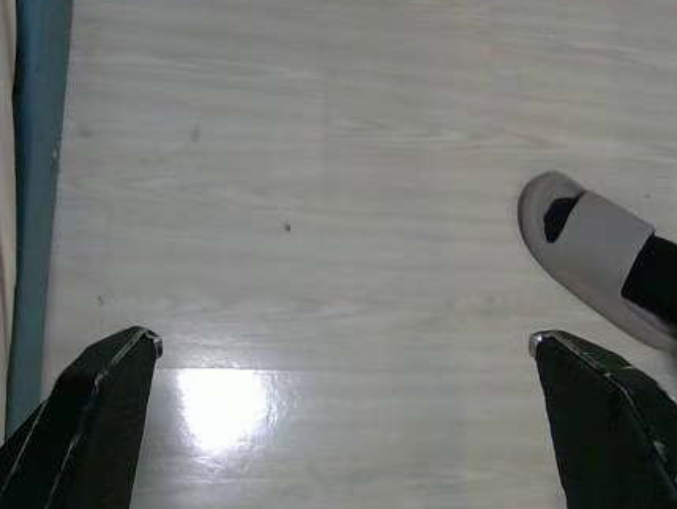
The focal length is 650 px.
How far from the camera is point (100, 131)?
0.730 m

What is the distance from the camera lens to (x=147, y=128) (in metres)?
0.744

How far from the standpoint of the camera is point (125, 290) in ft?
2.290

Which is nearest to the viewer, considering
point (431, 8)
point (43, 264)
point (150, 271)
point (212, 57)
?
point (43, 264)

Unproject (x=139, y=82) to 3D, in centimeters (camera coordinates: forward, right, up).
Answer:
(75.6, -23.8, 20.4)

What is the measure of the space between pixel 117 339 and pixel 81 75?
71.5cm

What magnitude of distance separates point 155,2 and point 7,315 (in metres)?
0.521

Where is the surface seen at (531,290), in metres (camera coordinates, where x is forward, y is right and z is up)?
(0.810, 0.239, -0.045)

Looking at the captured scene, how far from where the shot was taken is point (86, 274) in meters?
0.691

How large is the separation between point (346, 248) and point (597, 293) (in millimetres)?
314

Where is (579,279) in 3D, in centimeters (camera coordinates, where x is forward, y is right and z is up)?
(79.7, 29.4, -3.0)

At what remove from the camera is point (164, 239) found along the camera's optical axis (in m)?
0.721

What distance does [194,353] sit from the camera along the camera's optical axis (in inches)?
27.58

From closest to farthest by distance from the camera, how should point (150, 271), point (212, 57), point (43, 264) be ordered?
point (43, 264)
point (150, 271)
point (212, 57)

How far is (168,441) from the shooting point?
0.671 m

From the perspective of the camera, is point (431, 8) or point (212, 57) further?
point (431, 8)

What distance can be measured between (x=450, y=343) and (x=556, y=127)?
33.6cm

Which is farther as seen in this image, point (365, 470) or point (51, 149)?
point (365, 470)

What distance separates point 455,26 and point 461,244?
306 millimetres

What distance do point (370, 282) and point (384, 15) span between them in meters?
0.363

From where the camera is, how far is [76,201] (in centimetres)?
70.5

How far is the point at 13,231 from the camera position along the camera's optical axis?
0.418m

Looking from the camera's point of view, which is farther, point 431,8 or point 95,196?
point 431,8
